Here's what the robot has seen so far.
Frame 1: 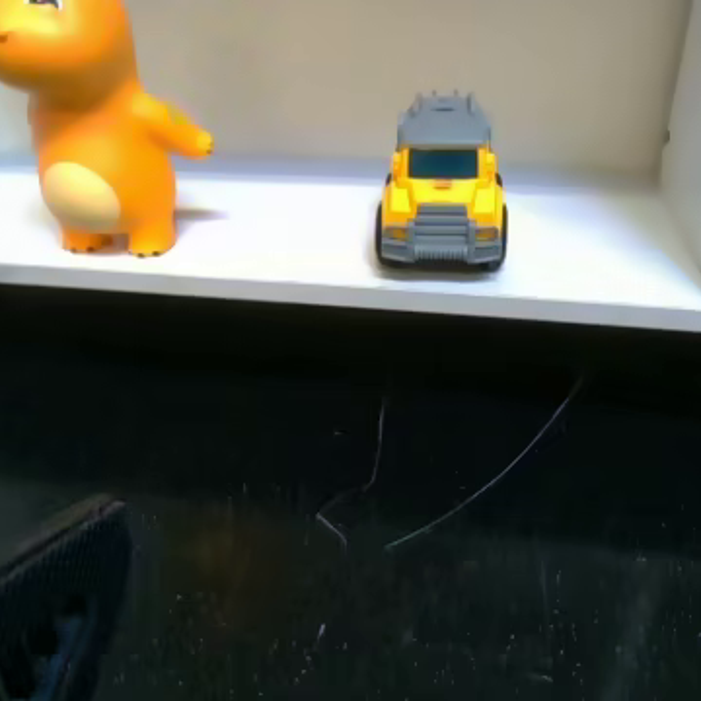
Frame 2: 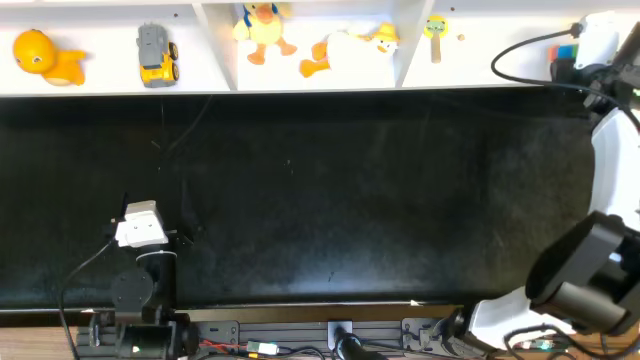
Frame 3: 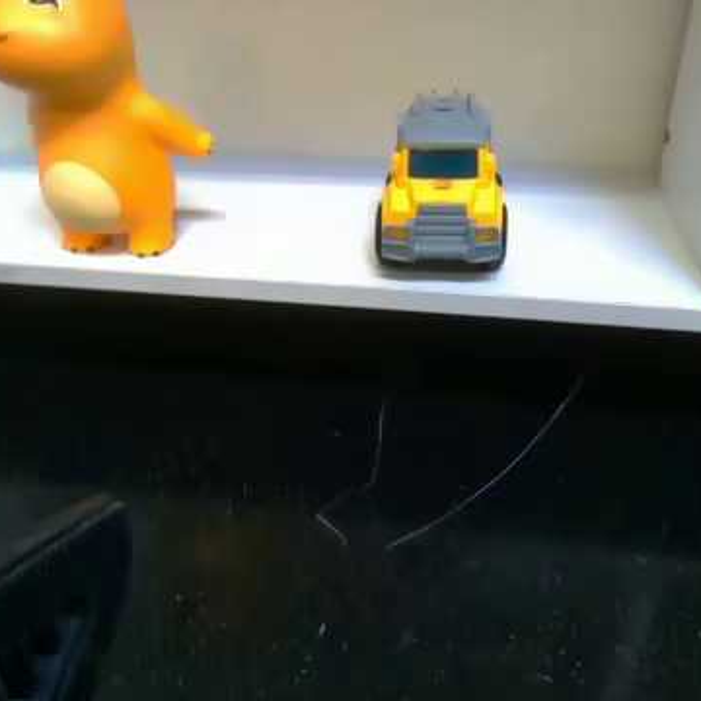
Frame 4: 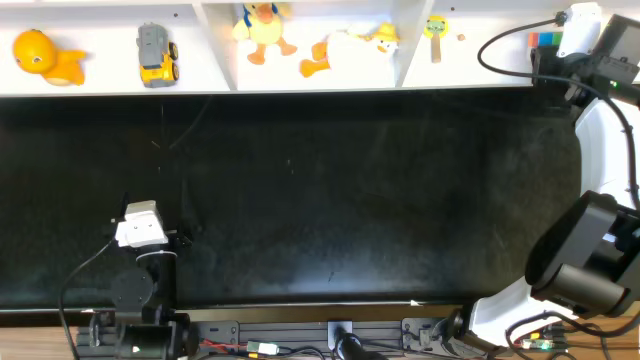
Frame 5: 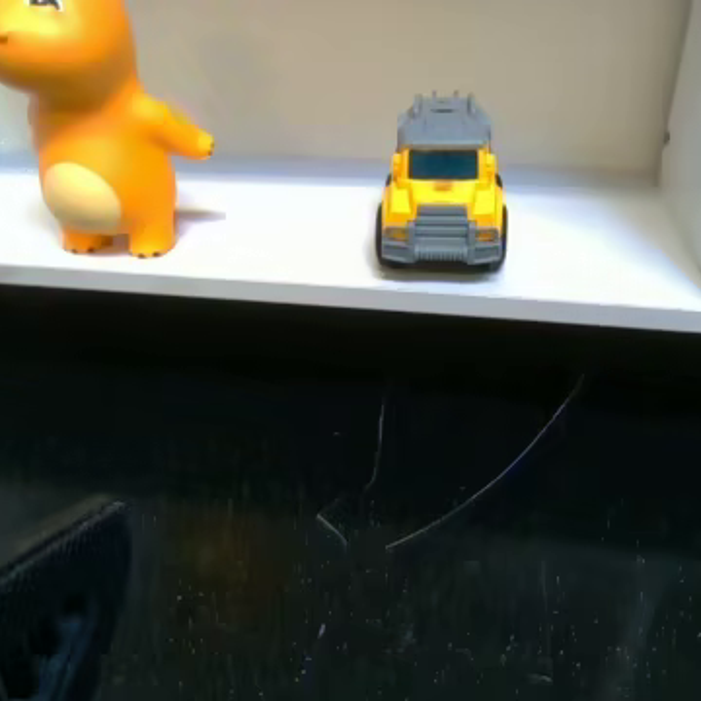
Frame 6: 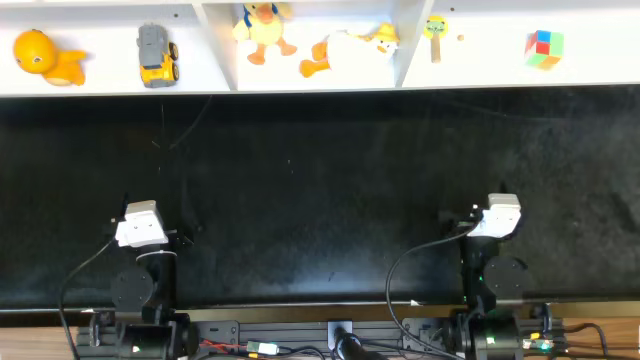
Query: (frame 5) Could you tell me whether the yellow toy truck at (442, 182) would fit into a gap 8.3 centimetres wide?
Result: yes
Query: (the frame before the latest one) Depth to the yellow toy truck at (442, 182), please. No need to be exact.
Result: 29 centimetres
